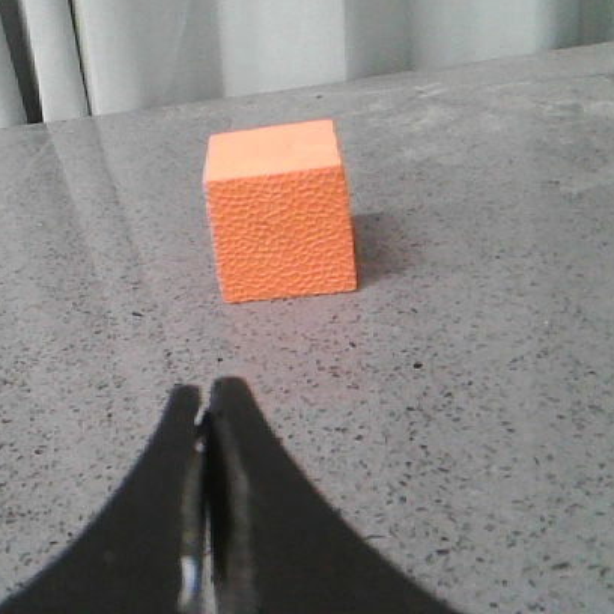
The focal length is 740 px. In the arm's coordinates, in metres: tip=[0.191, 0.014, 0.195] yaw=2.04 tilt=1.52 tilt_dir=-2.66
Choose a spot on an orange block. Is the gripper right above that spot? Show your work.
Orange block: pixel (276, 185)
Spot straight below the gripper: below the picture
Error right in the picture ≈ 0.020 m
Error up in the picture ≈ 0.192 m
Picture right, in the arm's axes = (cos(yaw), sin(yaw)) = (cos(2.04), sin(2.04)) = (-0.452, 0.892)
Picture up, in the arm's axes = (-sin(yaw), cos(yaw)) = (-0.892, -0.452)
Move = error right × picture right + error up × picture up = 0.020 × (-0.452, 0.892) + 0.192 × (-0.892, -0.452) = (-0.180, -0.069) m
New position = tip + move = (0.191, 0.014) + (-0.180, -0.069) = (0.011, -0.055) m
Distance to move = √((-0.180)² + (-0.069)²) = 0.193 m
Lined up (within 0.02 m)? 0.193 ≥ 0.02, so no
